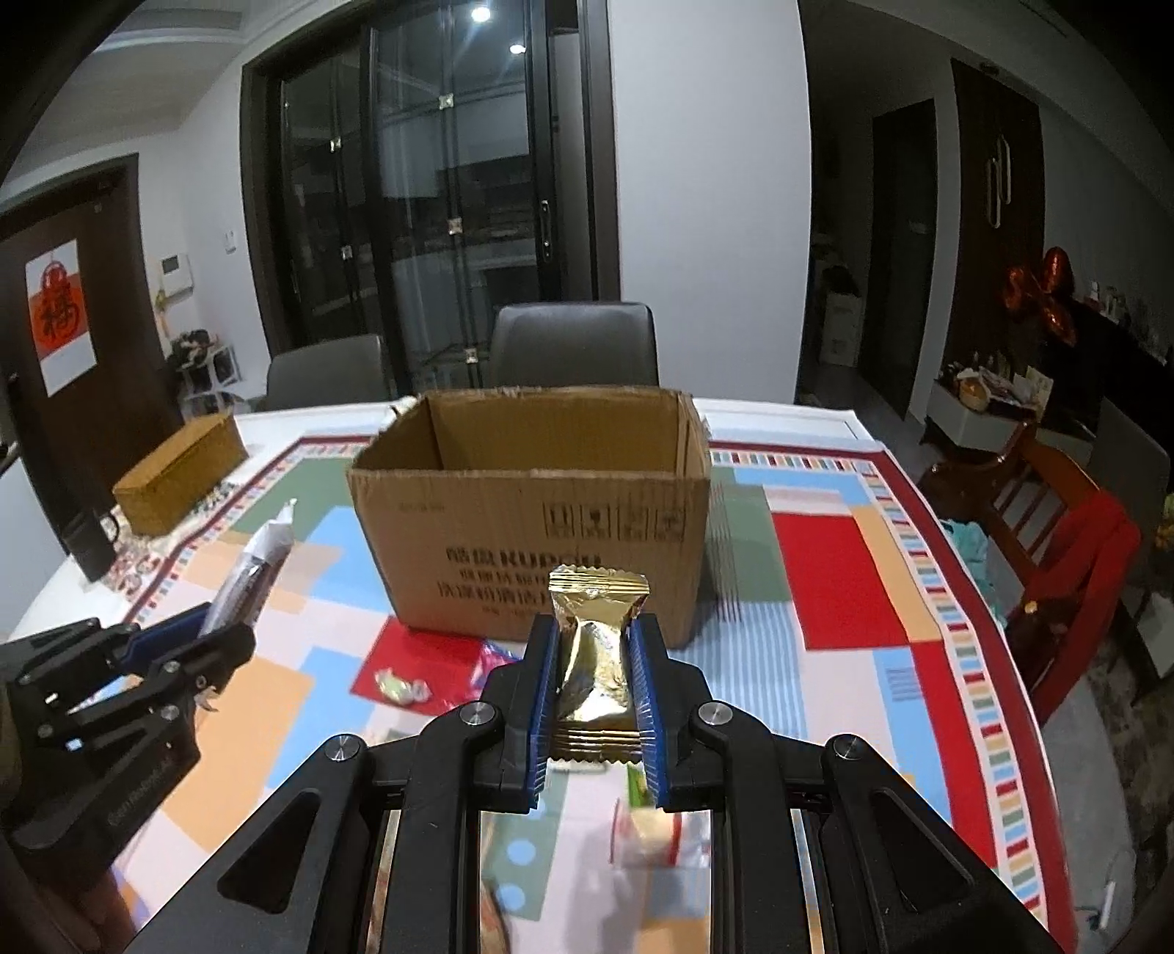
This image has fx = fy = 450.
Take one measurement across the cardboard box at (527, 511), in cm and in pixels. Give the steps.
True span ≈ 20.2 cm
Edges: (522, 639), (532, 389)
Apparent span = √((532 - 522)² + (639 - 389)²) = 250 px
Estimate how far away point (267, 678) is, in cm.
29.5
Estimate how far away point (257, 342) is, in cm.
154.5
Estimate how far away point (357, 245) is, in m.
1.413
